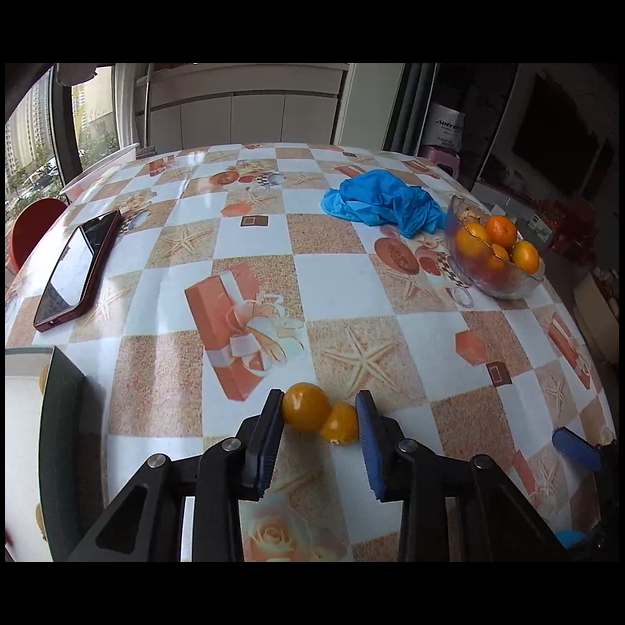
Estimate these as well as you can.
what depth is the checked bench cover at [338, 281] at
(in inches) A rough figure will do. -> 7in
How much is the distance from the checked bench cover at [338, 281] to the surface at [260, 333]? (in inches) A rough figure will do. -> 3in
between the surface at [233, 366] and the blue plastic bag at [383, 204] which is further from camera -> The blue plastic bag at [383, 204]
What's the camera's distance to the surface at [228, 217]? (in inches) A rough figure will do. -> 9in
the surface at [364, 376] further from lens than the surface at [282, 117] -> No
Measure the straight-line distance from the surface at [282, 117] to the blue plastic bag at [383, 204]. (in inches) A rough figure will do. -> 52in
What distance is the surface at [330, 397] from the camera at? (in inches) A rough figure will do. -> 5in
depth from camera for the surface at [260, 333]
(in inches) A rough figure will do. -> 6in
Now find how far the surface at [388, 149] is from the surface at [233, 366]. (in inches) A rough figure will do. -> 61in
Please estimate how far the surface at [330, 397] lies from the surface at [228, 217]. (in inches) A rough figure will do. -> 8in
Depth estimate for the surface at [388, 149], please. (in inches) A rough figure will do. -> 48in
